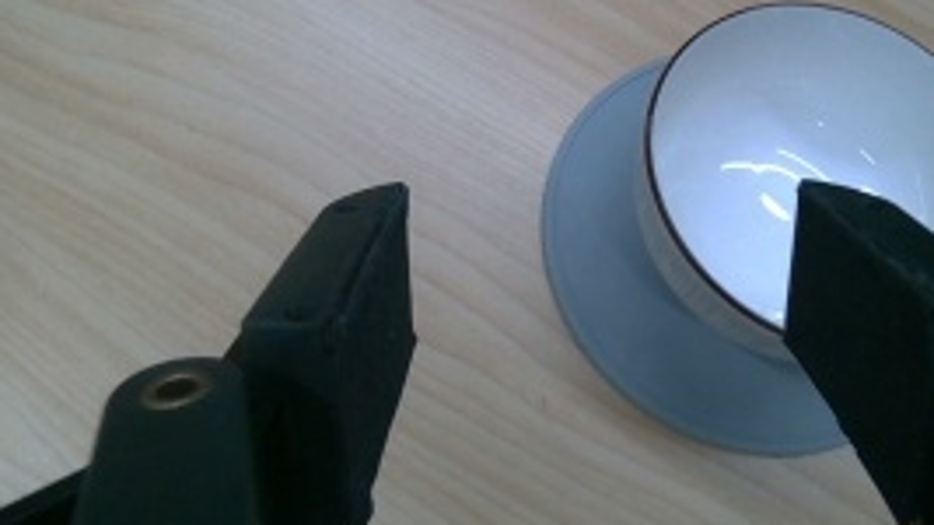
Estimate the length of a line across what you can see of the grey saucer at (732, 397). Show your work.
Actual span ≈ 13.2 cm
Edges: (578, 124), (740, 450)
Span in the image = √((740 - 578)² + (450 - 124)²) = 364 px
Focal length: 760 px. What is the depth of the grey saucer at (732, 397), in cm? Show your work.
Distance from the camera = focal length · actual span / span in the image = 760 · 13.2 / 364 = 27.6 cm
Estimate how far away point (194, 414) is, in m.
0.062
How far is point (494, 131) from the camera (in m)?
0.300
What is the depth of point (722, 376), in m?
0.262
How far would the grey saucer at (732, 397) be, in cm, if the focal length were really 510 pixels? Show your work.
Distance from the camera = focal length · actual span / span in the image = 510 · 13.2 / 364 = 18.5 cm
